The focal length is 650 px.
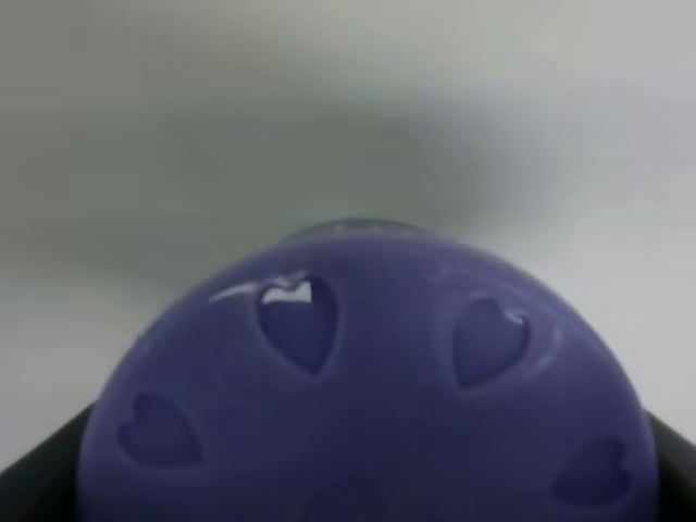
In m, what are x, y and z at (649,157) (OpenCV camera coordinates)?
(0.074, -0.026, 0.160)

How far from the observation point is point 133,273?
6.70 inches

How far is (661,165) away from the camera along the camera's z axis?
0.160 metres

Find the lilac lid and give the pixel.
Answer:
[370,380]

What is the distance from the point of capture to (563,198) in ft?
0.534

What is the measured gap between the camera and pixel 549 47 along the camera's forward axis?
15.3 centimetres

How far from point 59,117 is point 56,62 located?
0.013 meters

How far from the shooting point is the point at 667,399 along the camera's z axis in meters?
0.176

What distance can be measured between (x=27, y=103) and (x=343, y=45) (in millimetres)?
77

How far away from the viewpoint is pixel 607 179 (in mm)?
161

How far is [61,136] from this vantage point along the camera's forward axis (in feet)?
0.530

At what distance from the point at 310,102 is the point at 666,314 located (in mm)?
105

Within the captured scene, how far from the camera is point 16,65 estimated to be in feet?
0.515

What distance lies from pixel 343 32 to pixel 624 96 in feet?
0.223

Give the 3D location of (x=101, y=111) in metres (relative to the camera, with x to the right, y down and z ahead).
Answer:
(-0.059, -0.037, 0.160)
